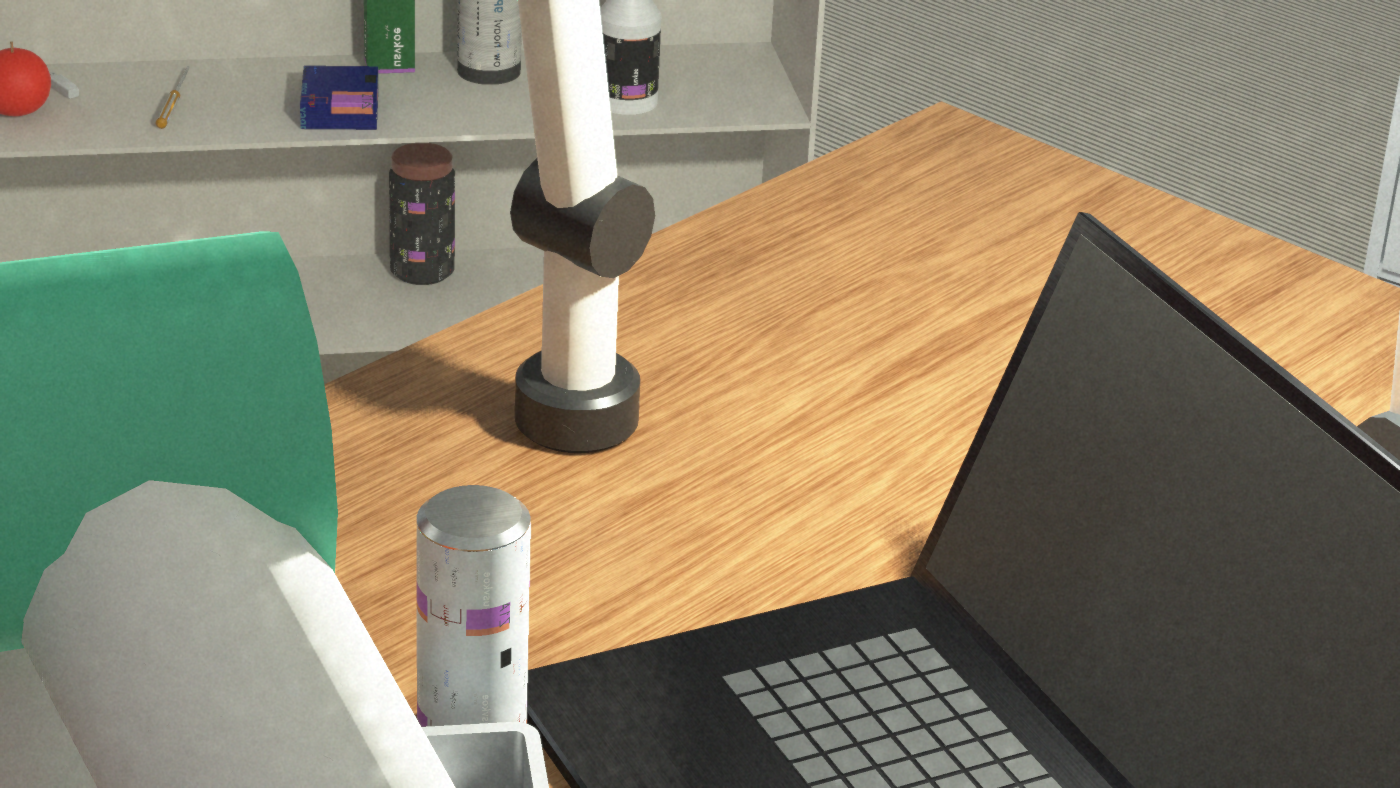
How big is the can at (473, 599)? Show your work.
Physical span ≈ 11.4 cm
Endpoints: (473, 485), (473, 723)
Apparent span = 723 − 485 = 238 px
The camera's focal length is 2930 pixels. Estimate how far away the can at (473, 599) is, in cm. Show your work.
Depth = focal length × physical span ÷ apparent span = 2930 × 11.4 ÷ 238 = 140.3 cm
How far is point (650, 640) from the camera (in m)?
1.489
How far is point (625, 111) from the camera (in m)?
2.798
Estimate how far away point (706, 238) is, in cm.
189.5
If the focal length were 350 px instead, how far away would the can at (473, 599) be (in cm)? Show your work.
Depth = focal length × physical span ÷ apparent span = 350 × 11.4 ÷ 238 = 16.8 cm
